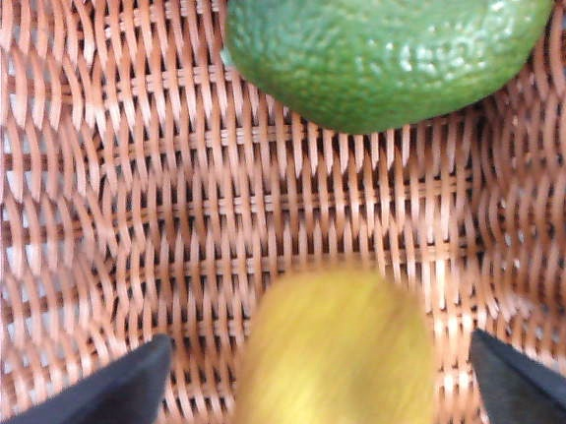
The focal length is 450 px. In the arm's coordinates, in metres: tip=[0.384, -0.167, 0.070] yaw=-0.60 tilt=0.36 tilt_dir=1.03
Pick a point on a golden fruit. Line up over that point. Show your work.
Golden fruit: pixel (335, 378)
Spot straight below the gripper: (326, 344)
Offset right in the picture ≈ 0.002 m
Offset up in the picture ≈ -0.006 m
Picture right, in the arm's axes = (cos(yaw), sin(yaw)) = (cos(-0.60), sin(-0.60)) = (0.825, -0.565)
Picture up, in the arm's axes = (-sin(yaw), cos(yaw)) = (0.565, 0.825)
Move = offset right × picture right + offset up × picture up = 0.002 × (0.825, -0.565) + (-0.006) × (0.565, 0.825) = (-0.002, -0.006) m
New position = tip + move = (0.384, -0.167) + (-0.002, -0.006) = (0.382, -0.173) m
Length of the move = √((-0.002)² + (-0.006)²) = 0.006 m
Lined up before the move (within 0.02 m)? 0.006 < 0.02, so yes
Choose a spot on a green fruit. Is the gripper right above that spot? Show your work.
Green fruit: pixel (384, 59)
Spot straight below the gripper: (326, 344)
Offset right in the picture ≈ 0.015 m
Offset up in the picture ≈ 0.072 m
Picture right, in the arm's axes = (cos(yaw), sin(yaw)) = (cos(-0.60), sin(-0.60)) = (0.825, -0.565)
Picture up, in the arm's axes = (-sin(yaw), cos(yaw)) = (0.565, 0.825)
Move = offset right × picture right + offset up × picture up = 0.015 × (0.825, -0.565) + 0.072 × (0.565, 0.825) = (0.053, 0.051) m
New position = tip + move = (0.384, -0.167) + (0.053, 0.051) = (0.437, -0.116) m
Length of the move = √(0.053² + 0.051²) = 0.074 m
Lined up (within 0.02 m)? 0.074 ≥ 0.02, so no
